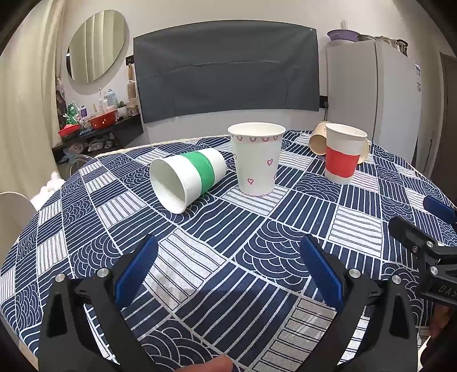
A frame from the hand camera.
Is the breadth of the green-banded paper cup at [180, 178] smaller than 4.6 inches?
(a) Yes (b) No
a
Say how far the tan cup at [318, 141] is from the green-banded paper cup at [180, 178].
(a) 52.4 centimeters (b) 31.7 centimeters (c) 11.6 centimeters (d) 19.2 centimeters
b
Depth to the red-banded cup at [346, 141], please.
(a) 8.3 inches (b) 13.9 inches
a
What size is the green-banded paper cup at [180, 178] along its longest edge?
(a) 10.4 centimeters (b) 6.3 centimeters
a
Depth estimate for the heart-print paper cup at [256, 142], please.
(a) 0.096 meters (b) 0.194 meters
b
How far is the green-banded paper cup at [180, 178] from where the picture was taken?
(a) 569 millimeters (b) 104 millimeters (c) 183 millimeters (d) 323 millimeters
c
